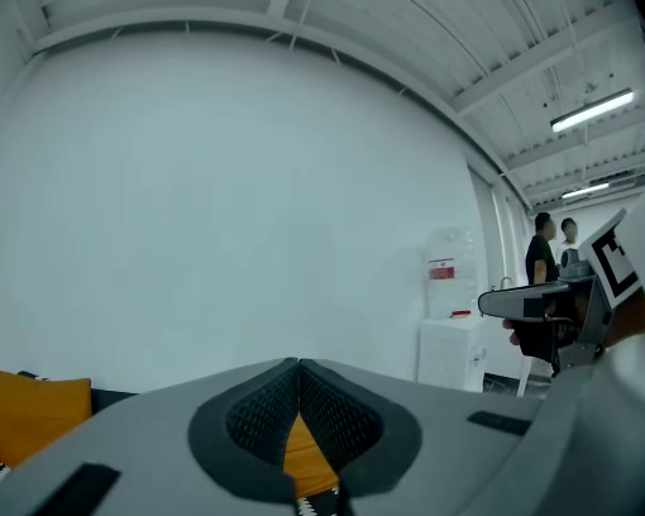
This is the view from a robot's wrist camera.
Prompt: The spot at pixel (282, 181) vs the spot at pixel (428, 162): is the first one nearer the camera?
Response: Yes

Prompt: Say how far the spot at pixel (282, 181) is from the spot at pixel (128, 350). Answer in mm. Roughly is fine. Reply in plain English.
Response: Straight-line distance, the spot at pixel (282, 181) to the spot at pixel (128, 350): 877 millimetres.

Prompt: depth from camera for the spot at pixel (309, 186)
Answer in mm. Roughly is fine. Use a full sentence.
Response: The camera sees the spot at pixel (309, 186) at a depth of 803 millimetres.

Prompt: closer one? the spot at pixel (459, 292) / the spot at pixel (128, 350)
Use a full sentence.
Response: Weighing the spot at pixel (459, 292) against the spot at pixel (128, 350) for camera distance, the nearer is the spot at pixel (128, 350).

